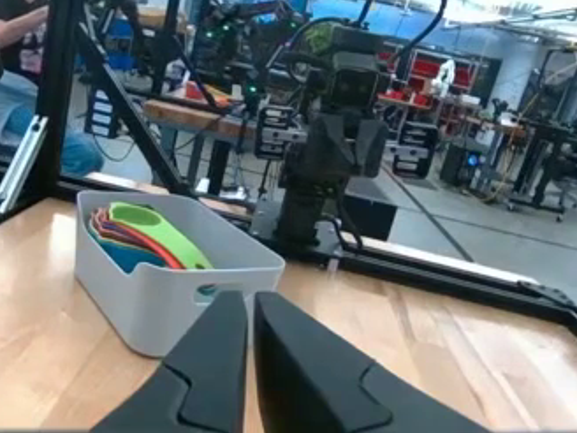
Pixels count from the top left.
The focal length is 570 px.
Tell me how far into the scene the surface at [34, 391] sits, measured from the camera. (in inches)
14.4 in

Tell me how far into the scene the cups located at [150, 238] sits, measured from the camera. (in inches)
20.0 in

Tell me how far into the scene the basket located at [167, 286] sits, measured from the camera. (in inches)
16.7 in

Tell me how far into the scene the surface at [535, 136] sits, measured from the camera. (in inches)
219.7 in

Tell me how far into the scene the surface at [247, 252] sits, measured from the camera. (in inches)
22.2 in

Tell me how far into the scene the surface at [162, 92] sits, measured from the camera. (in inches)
91.6 in

